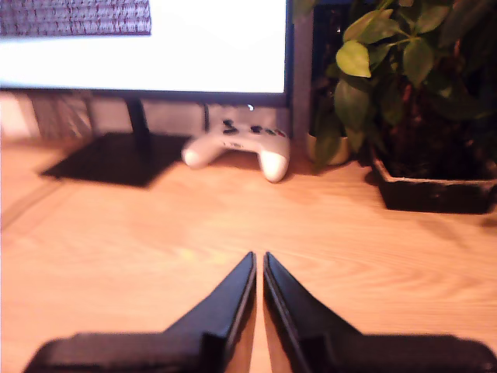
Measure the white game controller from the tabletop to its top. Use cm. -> 5.1 cm
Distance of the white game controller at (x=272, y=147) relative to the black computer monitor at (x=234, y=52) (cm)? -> 13.7 cm
